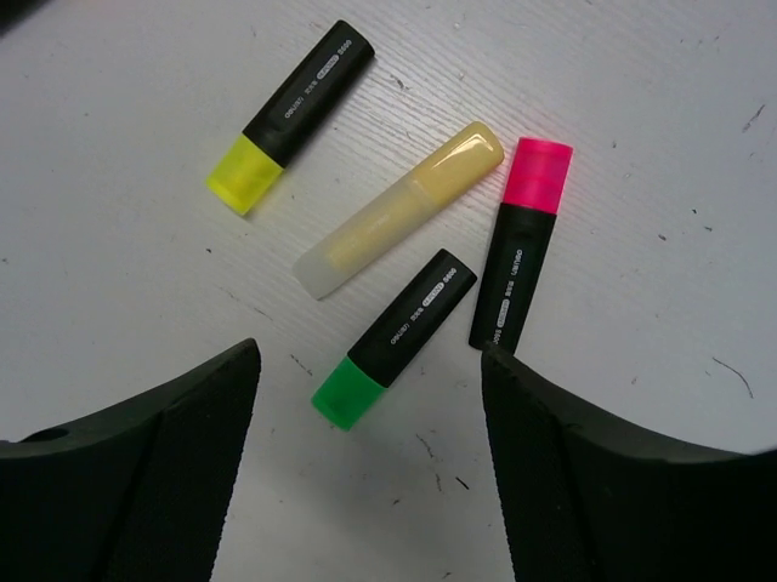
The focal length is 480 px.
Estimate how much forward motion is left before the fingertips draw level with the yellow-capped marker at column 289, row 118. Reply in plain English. Along the tool axis, the yellow-capped marker at column 289, row 118 sits beyond the tool tip by 12.9 centimetres.
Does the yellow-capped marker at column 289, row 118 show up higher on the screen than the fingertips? Yep.
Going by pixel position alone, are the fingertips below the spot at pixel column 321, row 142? Yep.
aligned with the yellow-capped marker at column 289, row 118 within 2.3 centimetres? Nope
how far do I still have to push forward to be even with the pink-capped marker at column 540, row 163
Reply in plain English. The along-axis distance from the fingertips to the pink-capped marker at column 540, row 163 works out to 10.7 centimetres.
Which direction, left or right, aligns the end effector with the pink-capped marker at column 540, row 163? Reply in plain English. To bring the tool in line with the pink-capped marker at column 540, row 163, nudge it right.
